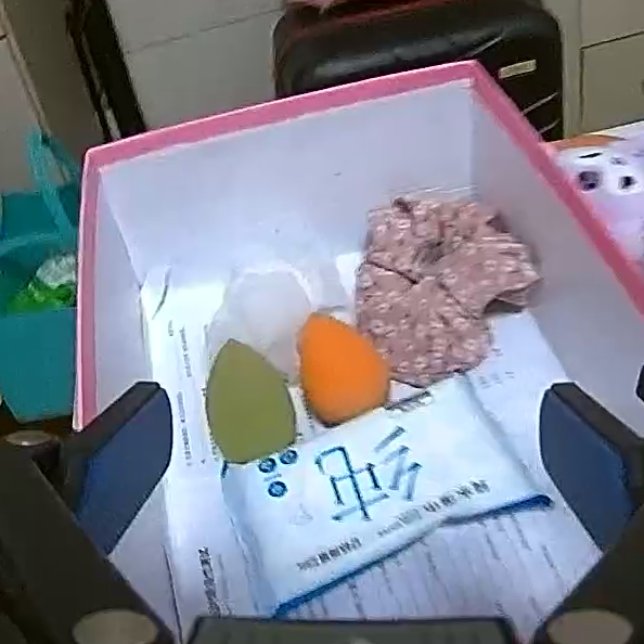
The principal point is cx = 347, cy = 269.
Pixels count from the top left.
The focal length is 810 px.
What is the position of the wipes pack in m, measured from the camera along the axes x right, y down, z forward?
(0.010, 0.114, 0.315)

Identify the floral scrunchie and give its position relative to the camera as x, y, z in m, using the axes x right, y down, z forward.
(0.042, 0.037, 0.386)

